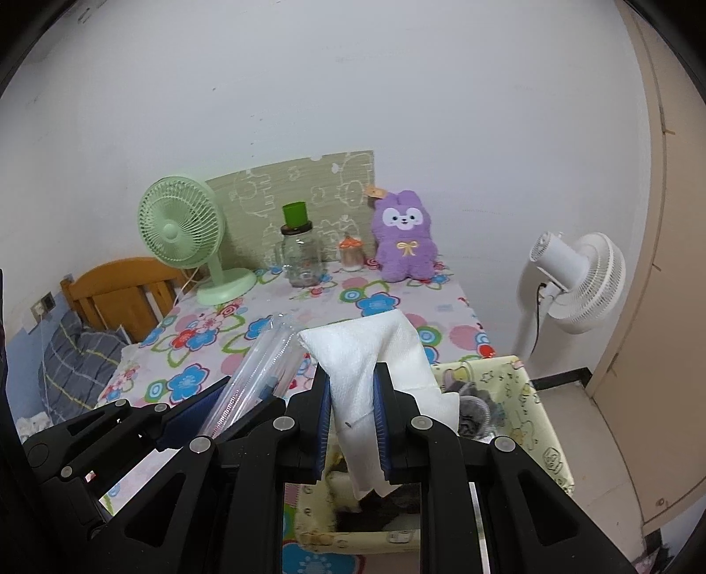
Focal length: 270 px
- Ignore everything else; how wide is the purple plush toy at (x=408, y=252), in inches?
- Around 4.8 inches, I'd say.
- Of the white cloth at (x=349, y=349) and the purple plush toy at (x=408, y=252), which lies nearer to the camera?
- That would be the white cloth.
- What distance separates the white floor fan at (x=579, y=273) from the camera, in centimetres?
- Close to 50.5 centimetres.
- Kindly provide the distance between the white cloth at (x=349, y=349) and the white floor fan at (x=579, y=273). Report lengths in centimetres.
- Around 70.5 centimetres, point to point.
